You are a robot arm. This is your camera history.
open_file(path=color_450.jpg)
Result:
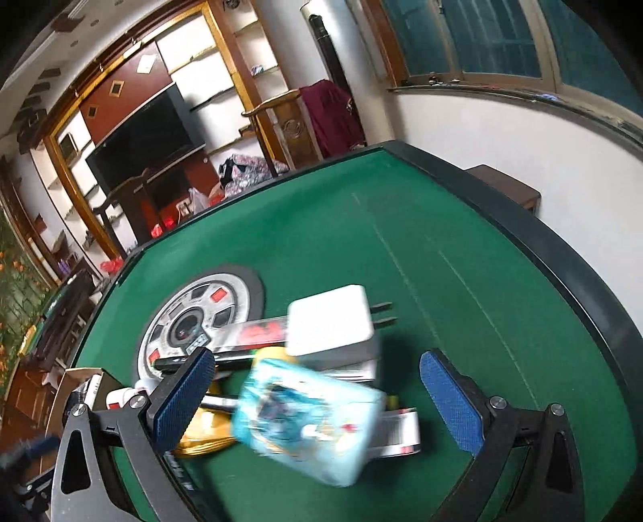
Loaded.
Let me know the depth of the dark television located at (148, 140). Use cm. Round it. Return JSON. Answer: {"result_cm": 153}
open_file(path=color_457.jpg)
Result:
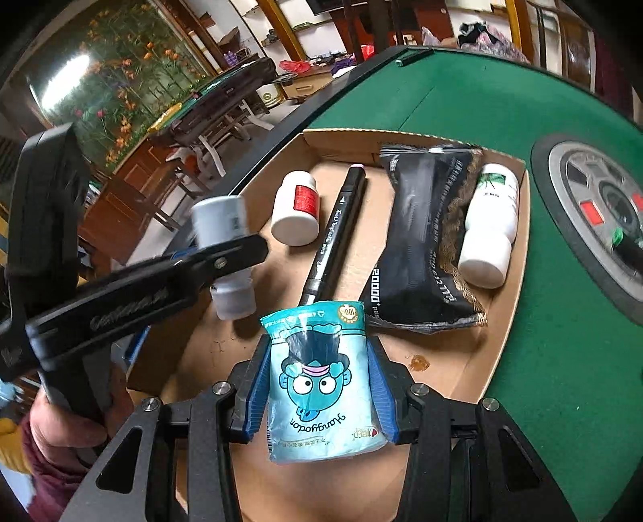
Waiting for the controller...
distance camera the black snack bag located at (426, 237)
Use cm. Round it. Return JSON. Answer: {"result_cm": 11}
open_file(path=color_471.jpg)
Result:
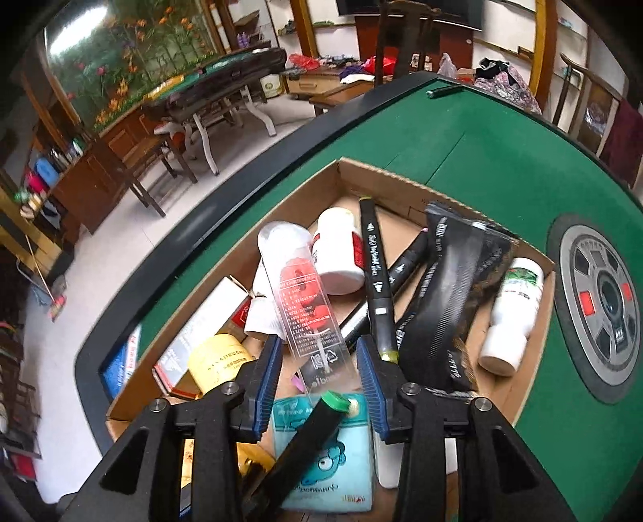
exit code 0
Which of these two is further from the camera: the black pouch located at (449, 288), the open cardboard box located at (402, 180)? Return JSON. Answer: {"result": "open cardboard box"}
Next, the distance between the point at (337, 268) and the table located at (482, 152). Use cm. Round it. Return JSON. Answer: {"result_cm": 27}
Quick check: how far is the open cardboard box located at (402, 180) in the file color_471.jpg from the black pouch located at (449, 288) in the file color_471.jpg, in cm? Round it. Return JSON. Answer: {"result_cm": 10}
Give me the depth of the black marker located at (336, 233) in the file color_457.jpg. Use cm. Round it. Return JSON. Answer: {"result_cm": 16}
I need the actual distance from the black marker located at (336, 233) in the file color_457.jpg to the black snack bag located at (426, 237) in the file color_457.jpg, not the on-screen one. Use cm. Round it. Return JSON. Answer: {"result_cm": 7}
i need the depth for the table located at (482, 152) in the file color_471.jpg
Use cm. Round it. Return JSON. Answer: {"result_cm": 24}
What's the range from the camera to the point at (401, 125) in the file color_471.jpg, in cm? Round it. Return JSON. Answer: {"result_cm": 28}
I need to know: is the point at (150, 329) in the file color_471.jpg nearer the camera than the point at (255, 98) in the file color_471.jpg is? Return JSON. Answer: {"result": true}
